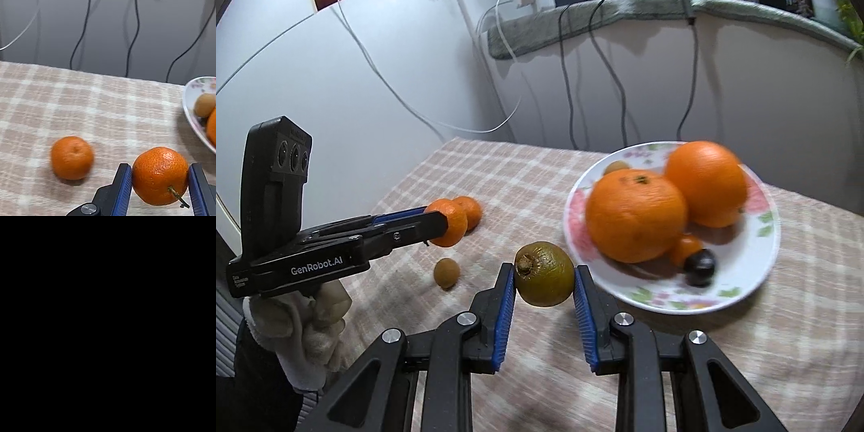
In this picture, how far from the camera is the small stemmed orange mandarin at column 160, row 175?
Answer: 107 mm
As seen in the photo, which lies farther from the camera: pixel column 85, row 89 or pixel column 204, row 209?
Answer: pixel column 85, row 89
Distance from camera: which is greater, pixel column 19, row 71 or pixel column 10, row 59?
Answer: pixel column 10, row 59
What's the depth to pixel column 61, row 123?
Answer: 226 mm
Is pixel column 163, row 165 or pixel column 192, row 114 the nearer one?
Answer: pixel column 163, row 165
